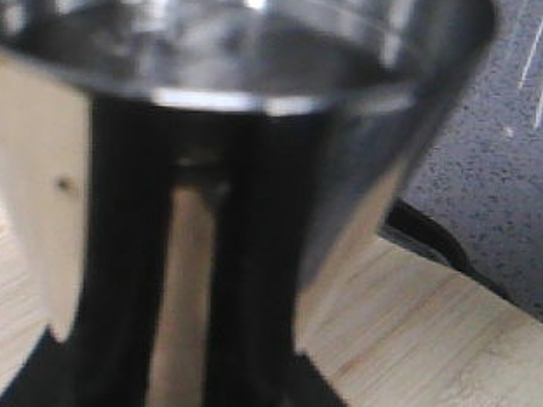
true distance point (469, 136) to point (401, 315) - 5.5 inches
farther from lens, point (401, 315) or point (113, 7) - point (401, 315)
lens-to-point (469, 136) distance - 14.9 inches
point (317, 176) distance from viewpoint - 2.5 inches
